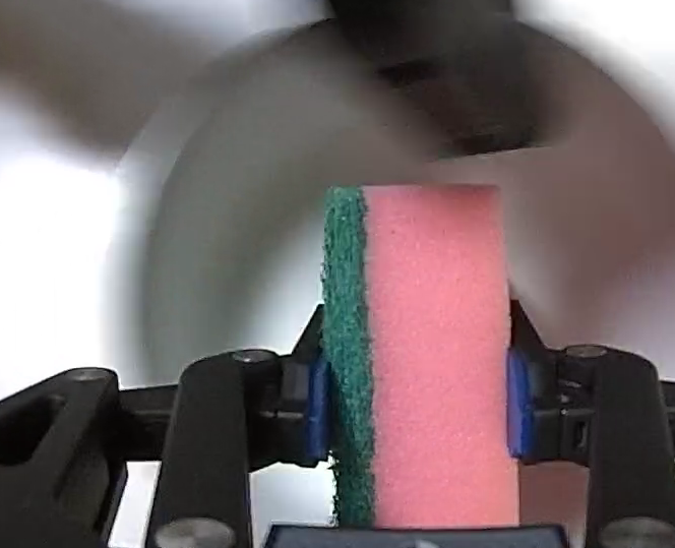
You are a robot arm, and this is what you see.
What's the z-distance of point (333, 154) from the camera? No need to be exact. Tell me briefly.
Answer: Roughly 26 centimeters.
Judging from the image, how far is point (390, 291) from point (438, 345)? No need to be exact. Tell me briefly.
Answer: That's roughly 1 centimeter.
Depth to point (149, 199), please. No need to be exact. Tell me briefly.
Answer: Roughly 26 centimeters from the viewpoint.
